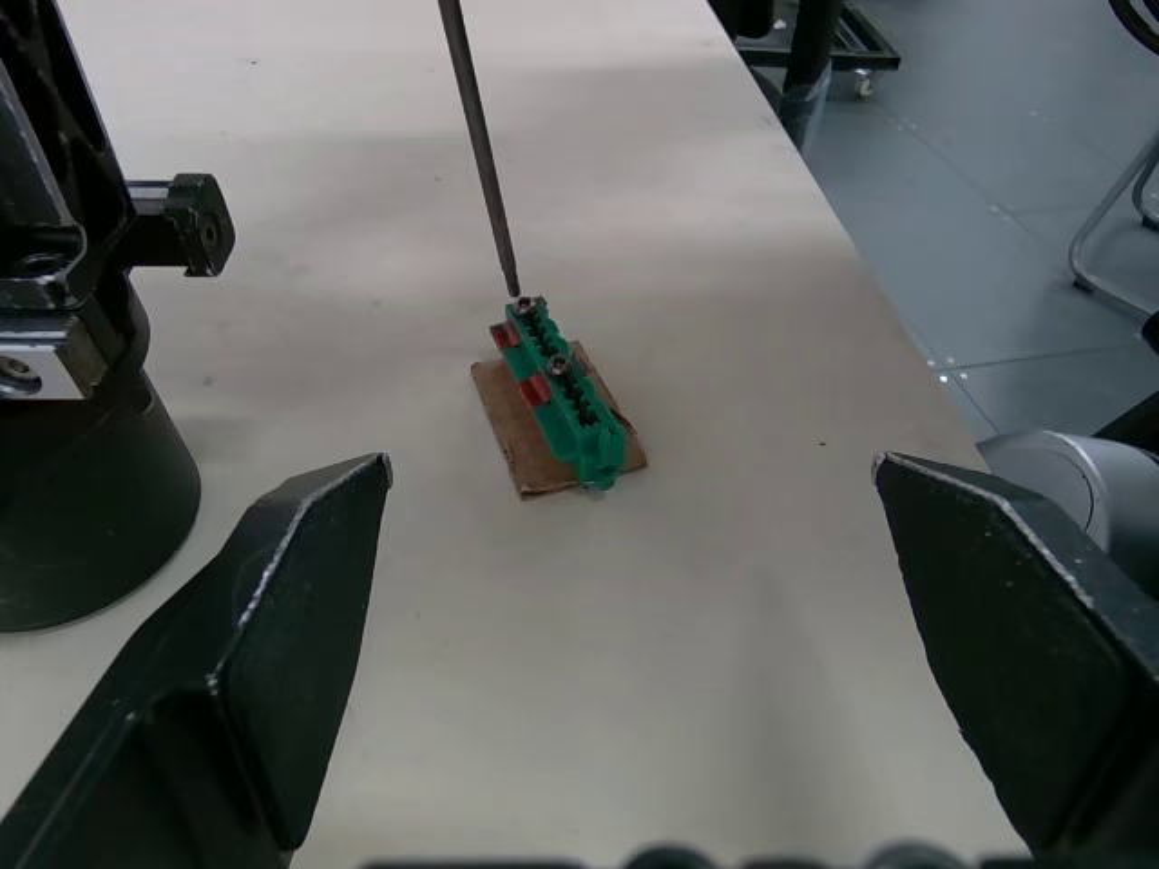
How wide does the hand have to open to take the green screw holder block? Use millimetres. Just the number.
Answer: 14
